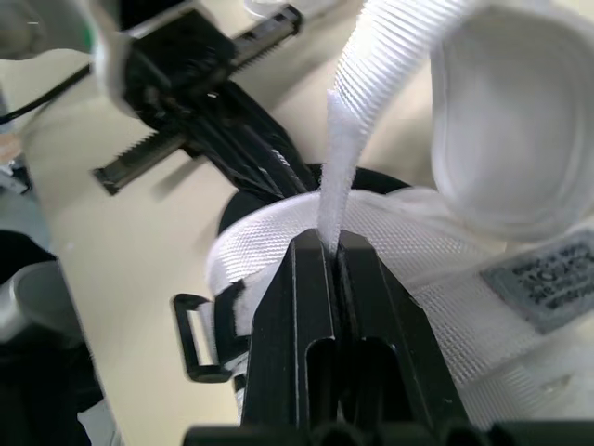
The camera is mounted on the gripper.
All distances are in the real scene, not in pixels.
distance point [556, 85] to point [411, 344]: 6 centimetres
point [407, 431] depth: 5 centimetres
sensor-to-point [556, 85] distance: 7 centimetres
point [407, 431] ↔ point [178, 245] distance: 17 centimetres
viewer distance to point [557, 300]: 9 centimetres
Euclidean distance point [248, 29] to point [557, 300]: 16 centimetres
